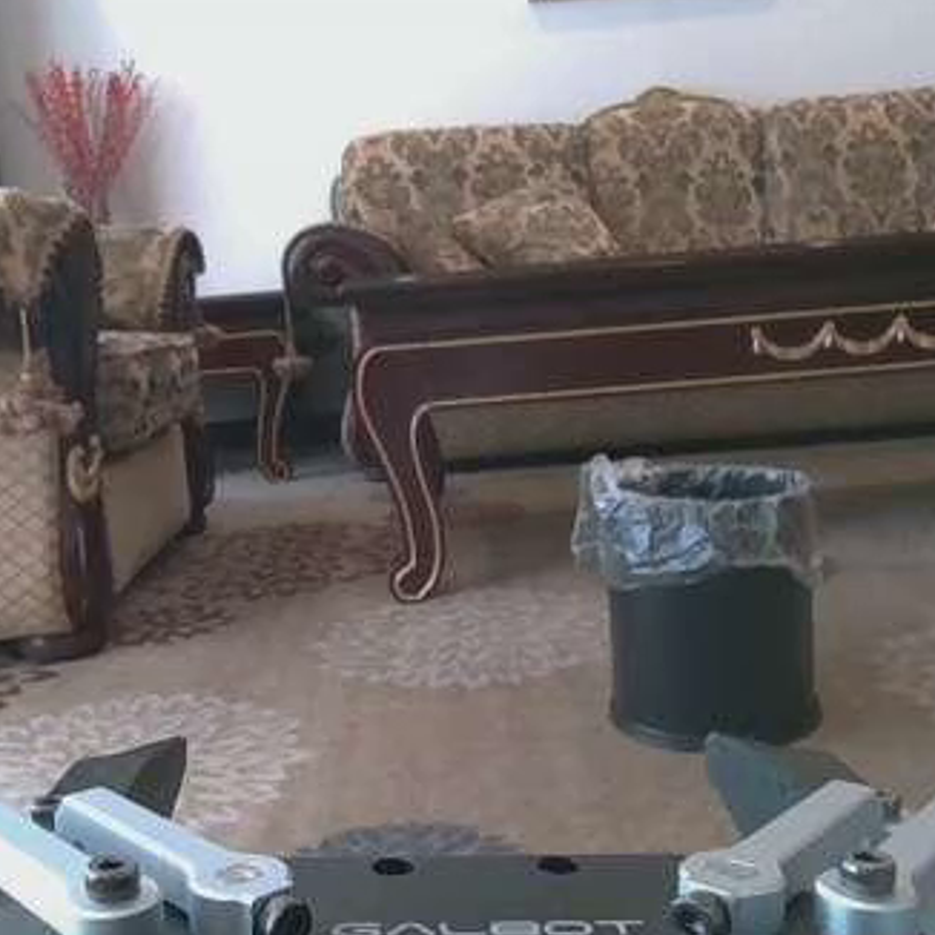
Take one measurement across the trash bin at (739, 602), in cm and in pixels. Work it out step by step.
Real size ≈ 20.0 cm
Edges: (610, 604), (810, 601)
Size in pixels = √((810 - 610)² + (604 - 601)²) = 200 px
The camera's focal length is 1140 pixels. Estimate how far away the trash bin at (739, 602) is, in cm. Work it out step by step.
Depth = focal length · real size / size in pixels = 1140 · 20.0 / 200 = 114.0 cm
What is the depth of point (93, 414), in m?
1.719
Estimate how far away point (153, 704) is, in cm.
144.8
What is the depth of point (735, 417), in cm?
287.8
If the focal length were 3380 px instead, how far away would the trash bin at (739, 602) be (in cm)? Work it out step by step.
Depth = focal length · real size / size in pixels = 3380 · 20.0 / 200 = 338.0 cm
